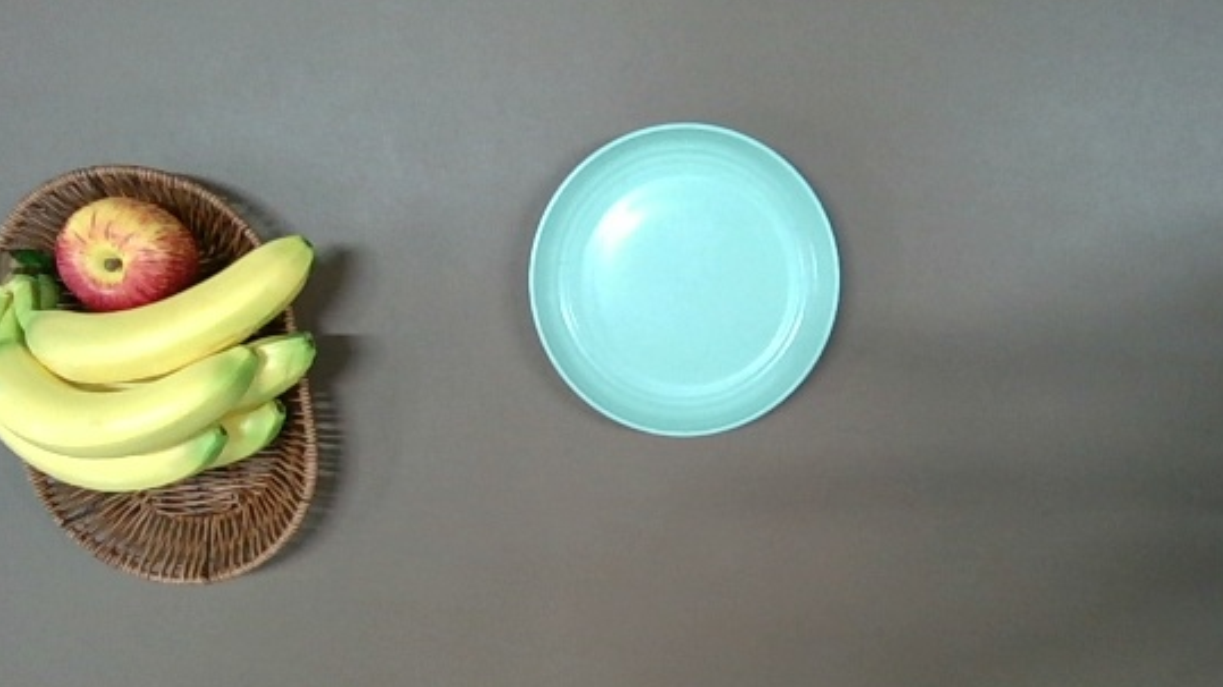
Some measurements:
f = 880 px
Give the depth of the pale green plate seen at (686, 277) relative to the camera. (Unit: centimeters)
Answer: approximately 57.9 cm
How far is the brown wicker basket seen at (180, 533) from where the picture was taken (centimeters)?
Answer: approximately 61.9 cm
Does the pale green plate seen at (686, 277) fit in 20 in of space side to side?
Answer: yes
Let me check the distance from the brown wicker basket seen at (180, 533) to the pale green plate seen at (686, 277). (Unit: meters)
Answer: approximately 0.399 m
